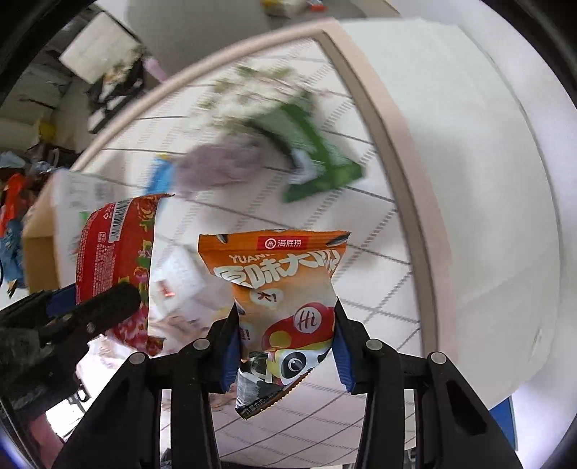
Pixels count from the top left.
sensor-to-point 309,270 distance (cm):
9
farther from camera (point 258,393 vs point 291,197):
point 291,197
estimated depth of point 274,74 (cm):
24
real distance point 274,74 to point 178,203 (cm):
22
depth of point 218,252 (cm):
9
